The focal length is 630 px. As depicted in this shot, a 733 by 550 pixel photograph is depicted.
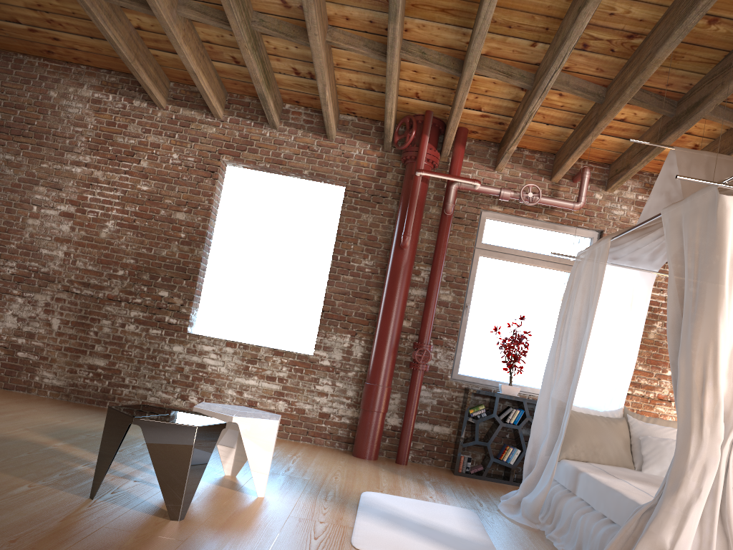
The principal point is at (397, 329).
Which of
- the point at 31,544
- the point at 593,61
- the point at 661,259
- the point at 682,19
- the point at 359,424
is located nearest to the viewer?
the point at 31,544

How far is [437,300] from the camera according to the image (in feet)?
21.2

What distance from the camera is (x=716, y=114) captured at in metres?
5.02

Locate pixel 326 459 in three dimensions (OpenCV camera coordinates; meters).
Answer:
(-0.64, 1.17, 5.69)

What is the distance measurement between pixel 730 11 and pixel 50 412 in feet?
19.6

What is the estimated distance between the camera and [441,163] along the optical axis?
6.51m

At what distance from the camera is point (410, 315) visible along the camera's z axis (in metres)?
6.44

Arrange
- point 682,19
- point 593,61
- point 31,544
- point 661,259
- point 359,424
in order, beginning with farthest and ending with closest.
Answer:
point 359,424 > point 661,259 > point 593,61 > point 682,19 > point 31,544

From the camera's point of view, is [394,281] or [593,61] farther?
[394,281]

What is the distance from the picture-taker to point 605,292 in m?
5.21

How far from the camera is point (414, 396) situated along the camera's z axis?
616 cm

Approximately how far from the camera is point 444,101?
581 cm

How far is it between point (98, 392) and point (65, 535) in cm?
393

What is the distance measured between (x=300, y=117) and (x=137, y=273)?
90.5 inches

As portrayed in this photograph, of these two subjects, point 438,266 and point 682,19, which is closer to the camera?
point 682,19

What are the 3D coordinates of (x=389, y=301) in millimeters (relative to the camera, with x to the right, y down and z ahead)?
(-88, -277, 6134)

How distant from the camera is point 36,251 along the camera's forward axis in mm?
6363

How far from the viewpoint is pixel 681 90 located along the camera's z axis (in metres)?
4.93

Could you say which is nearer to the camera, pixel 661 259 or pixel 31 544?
pixel 31 544

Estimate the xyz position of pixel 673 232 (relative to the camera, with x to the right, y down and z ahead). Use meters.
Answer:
(1.50, -0.53, 3.43)

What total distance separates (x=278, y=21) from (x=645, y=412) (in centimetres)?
500

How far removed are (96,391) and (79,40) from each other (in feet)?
11.0

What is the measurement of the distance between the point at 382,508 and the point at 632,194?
170 inches
